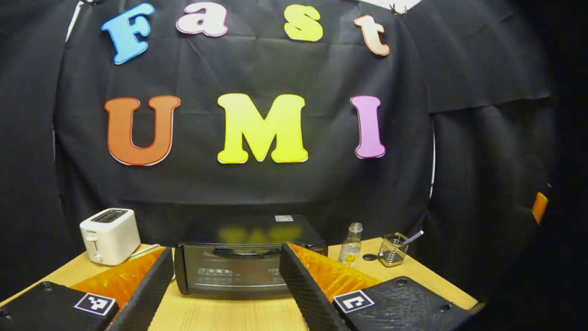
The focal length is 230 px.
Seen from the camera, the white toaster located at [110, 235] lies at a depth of 42.2 cm.
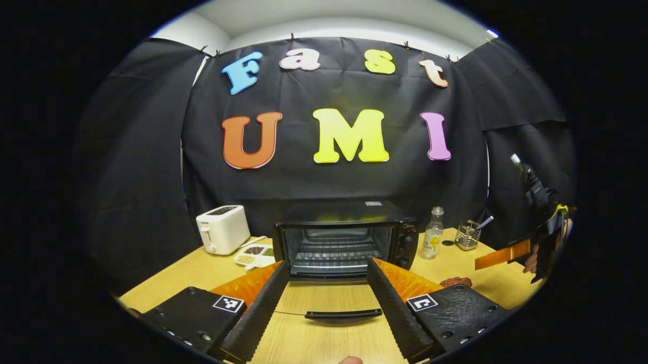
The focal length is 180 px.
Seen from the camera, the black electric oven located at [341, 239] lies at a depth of 53.7 cm.
